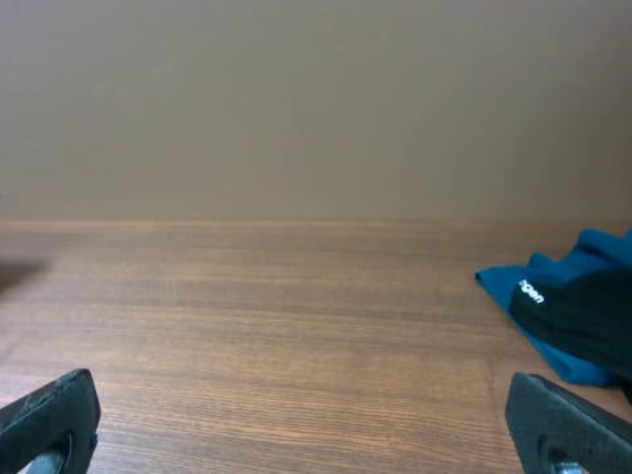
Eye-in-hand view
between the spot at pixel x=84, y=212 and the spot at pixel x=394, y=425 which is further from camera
spot at pixel x=84, y=212
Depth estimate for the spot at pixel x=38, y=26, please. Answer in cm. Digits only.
56.8
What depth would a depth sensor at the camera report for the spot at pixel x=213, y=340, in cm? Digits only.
40.4
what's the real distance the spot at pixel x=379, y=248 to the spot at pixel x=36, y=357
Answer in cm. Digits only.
38.9
